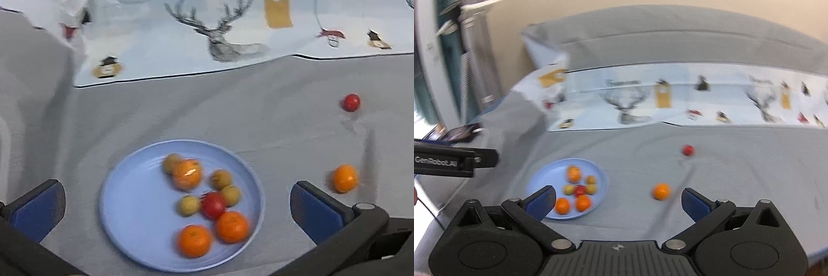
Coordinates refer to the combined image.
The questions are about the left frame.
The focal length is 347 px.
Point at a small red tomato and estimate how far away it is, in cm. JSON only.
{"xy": [350, 101], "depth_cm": 53.4}
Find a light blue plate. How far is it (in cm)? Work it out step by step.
Pixel: (133, 212)
Endpoints: (100, 206), (264, 206)
Apparent size = 264 − 100 = 164 px
True size ≈ 19.6 cm
Depth = focal length × true size / apparent size = 347 × 19.6 / 164 = 41.5 cm
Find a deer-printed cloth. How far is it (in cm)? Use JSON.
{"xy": [283, 22], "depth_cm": 74.3}
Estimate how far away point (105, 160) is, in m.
0.48
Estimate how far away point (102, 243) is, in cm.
37.2
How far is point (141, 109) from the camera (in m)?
0.56
